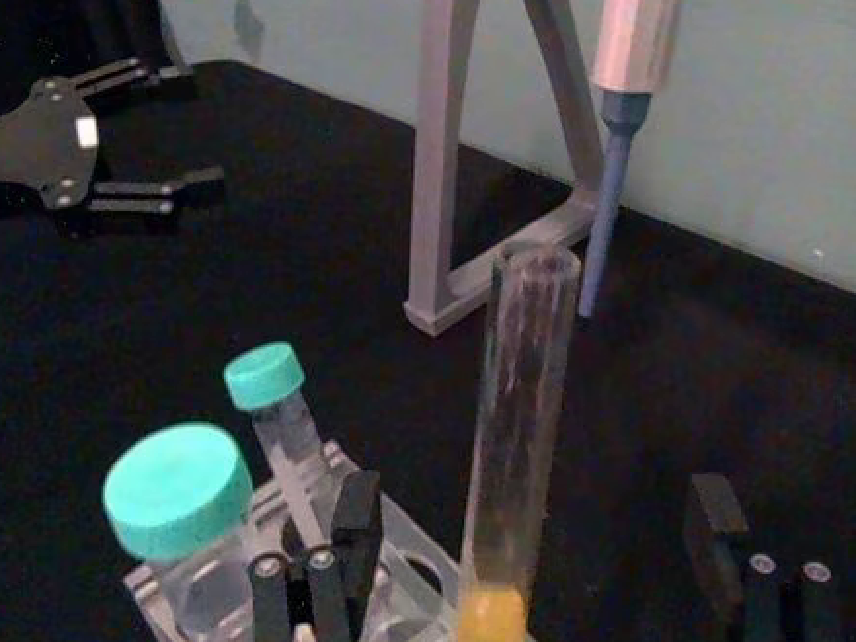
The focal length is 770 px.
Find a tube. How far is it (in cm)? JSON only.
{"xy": [529, 322], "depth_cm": 15.3}
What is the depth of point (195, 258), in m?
0.52
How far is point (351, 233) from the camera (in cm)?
52.8
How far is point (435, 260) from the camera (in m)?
0.41
